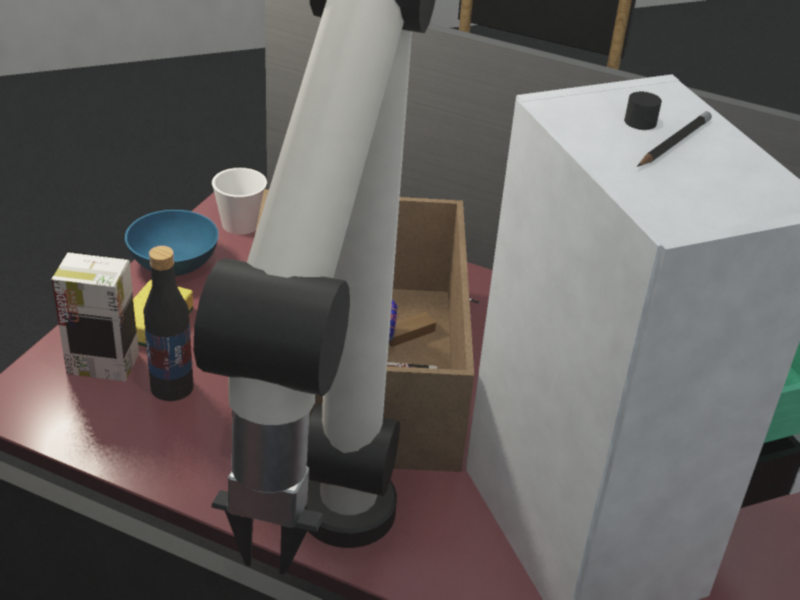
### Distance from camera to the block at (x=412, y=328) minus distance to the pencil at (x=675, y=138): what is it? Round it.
It's 0.6 m deeper.

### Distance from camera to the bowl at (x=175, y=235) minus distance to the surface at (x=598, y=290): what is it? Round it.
It's 0.8 m deeper.

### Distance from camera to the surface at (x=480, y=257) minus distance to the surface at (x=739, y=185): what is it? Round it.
It's 1.0 m deeper.

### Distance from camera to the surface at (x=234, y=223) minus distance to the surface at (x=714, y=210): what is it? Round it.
It's 0.9 m deeper.

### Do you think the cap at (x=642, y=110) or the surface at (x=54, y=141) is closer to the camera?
Pretty sure it's the cap at (x=642, y=110).

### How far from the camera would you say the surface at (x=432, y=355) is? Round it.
Roughly 1.7 m.

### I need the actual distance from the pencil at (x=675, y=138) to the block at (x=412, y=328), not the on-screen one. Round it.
It's about 0.7 m.

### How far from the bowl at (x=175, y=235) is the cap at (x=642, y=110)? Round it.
Close to 1.0 m.

